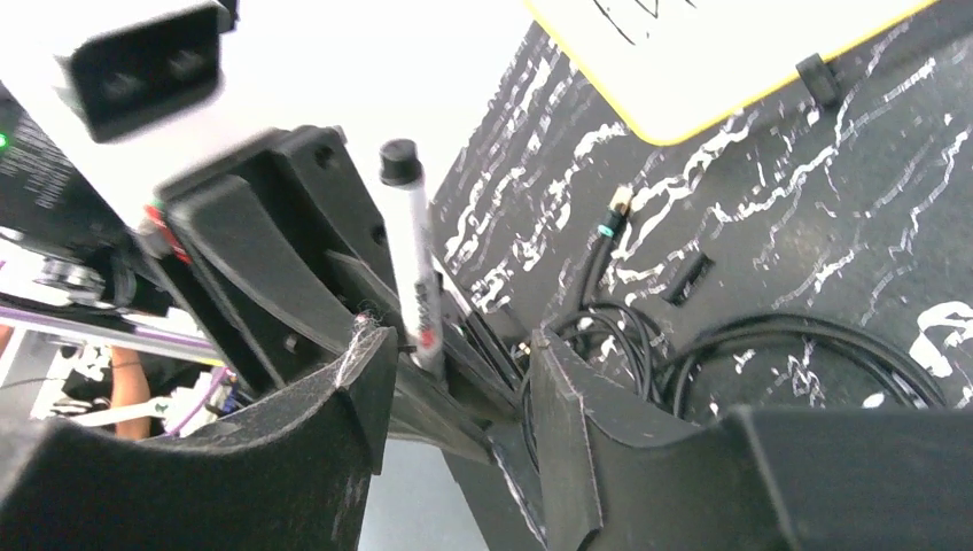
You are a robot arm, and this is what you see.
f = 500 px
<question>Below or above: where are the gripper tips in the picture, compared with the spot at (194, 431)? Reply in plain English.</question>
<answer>The gripper tips appear above the spot at (194, 431) in the picture.</answer>
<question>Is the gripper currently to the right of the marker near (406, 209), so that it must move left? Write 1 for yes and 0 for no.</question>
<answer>1</answer>
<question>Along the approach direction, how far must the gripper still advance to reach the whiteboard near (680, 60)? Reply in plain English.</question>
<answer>Measured along the approach axis, the fingertips are short of the whiteboard near (680, 60) by 9.5 in.</answer>
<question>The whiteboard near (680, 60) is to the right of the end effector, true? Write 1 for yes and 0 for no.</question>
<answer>1</answer>
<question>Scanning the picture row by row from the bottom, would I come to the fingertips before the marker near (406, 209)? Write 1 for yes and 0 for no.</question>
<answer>1.</answer>
